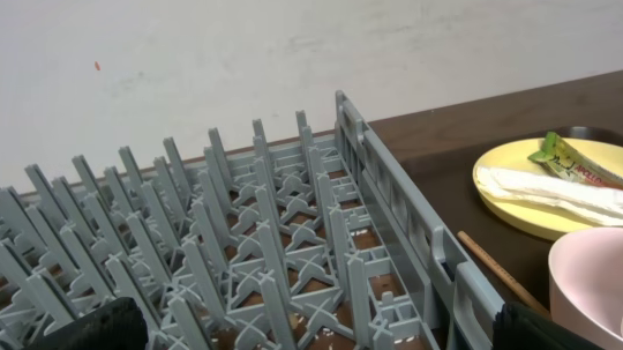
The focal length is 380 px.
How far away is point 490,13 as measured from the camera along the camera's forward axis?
0.58 m

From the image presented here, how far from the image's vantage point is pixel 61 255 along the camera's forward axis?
37.7 cm

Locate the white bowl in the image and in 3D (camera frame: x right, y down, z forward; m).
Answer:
(587, 280), at (0.201, 0.076, 0.264)

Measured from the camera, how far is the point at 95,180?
0.46 m

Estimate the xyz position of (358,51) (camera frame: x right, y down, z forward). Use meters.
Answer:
(0.072, -0.190, 0.581)

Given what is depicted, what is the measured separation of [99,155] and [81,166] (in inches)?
6.38

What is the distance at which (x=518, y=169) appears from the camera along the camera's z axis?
42.5cm

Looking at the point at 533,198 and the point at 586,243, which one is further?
the point at 533,198

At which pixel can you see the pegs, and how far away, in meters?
[196,209], 0.317 meters

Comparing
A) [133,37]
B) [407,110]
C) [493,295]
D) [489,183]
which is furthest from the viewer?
[407,110]

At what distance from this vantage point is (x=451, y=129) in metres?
0.56

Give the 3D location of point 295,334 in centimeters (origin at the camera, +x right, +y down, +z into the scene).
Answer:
(-1.2, 12.3, 28.5)

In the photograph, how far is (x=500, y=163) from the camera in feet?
1.42

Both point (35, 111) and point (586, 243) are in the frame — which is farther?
point (35, 111)

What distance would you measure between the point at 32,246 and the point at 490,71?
70.8 cm

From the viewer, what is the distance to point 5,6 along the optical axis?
0.49 m

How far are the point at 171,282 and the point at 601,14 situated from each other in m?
0.76

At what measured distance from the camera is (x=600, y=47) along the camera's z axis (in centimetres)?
63.9

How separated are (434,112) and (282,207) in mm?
341
